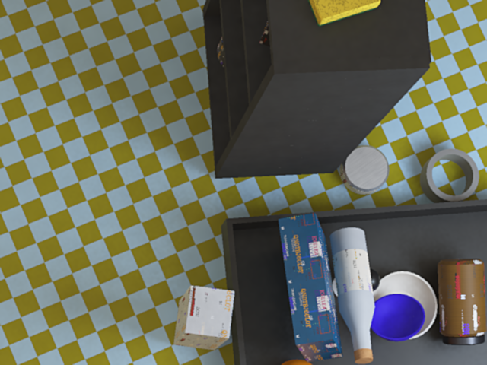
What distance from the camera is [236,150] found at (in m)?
2.426

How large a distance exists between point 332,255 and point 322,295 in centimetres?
16.2

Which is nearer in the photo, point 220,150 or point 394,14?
point 394,14

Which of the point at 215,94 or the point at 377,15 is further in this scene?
the point at 215,94

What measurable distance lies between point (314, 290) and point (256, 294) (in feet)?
0.716

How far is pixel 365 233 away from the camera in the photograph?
2653mm

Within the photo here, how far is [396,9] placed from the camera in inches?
79.54

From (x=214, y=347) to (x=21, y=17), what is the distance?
684 mm

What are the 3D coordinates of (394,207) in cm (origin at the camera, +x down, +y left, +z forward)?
(4.3, -26.4, 259.5)

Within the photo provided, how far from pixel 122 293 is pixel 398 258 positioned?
1.628ft

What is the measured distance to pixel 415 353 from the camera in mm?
2620

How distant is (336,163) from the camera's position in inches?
101.76

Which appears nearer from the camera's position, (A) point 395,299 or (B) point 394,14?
(B) point 394,14

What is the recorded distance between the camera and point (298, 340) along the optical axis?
238.7 cm

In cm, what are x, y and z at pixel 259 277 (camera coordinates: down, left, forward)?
(16.8, -2.9, 261.0)

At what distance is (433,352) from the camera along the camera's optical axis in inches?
103.34

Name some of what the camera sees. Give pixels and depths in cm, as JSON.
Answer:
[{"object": "bowl", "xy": [397, 317], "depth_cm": 258.5}, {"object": "box", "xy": [204, 318], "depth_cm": 238.1}]

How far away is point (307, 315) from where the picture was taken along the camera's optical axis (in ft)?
7.861
